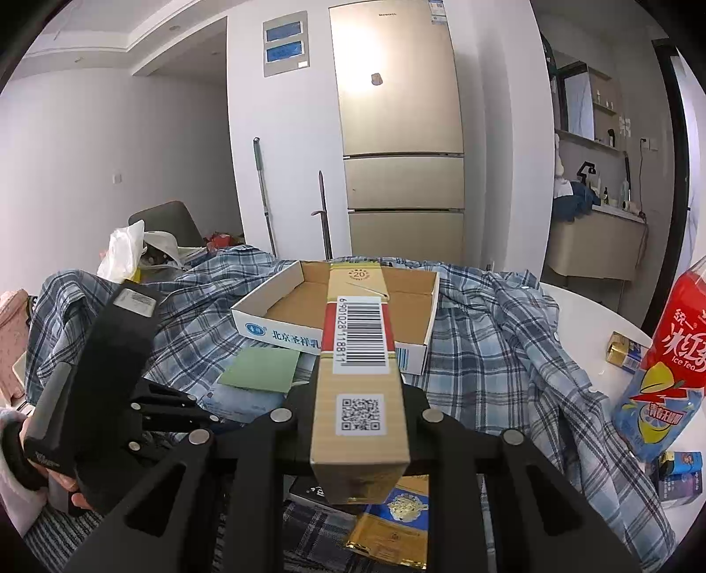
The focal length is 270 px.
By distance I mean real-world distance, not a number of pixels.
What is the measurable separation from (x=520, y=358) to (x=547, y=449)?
121 mm

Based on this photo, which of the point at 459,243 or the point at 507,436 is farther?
the point at 459,243

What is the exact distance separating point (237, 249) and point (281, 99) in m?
1.466

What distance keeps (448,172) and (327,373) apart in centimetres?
116.4

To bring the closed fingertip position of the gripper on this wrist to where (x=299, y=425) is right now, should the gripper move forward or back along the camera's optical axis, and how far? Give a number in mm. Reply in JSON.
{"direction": "back", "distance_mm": 53}

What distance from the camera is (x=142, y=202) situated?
1.999 meters

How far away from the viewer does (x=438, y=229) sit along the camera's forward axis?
1145mm

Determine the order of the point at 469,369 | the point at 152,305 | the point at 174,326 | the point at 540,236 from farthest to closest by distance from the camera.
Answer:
the point at 540,236 > the point at 174,326 > the point at 469,369 > the point at 152,305

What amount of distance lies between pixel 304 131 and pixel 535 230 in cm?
147.2

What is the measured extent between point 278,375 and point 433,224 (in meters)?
1.065

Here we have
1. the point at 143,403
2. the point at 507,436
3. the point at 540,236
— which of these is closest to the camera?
the point at 507,436

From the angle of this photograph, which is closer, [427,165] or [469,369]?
[469,369]

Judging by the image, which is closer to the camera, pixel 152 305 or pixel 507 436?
pixel 507 436

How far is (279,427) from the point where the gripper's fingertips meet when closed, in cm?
6.2

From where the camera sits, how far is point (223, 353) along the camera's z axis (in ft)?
1.040

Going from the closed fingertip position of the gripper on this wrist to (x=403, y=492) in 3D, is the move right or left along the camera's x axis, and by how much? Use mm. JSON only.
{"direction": "right", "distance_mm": 33}

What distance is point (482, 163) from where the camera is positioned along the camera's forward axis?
4.592 ft

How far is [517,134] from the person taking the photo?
36.06 inches

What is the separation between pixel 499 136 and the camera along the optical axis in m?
1.088

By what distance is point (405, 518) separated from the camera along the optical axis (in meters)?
0.124

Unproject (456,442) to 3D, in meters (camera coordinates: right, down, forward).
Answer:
(0.029, 0.041, 0.064)

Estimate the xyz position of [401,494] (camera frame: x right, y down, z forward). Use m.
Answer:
(0.032, 0.131, 0.140)

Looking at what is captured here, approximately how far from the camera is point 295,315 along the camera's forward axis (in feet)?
1.264

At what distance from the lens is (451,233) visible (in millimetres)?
1142

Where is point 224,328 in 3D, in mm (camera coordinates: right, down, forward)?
(-184, 49, 359)

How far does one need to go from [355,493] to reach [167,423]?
14.5cm

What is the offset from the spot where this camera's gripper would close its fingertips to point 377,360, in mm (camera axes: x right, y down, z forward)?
(6, -17, -52)
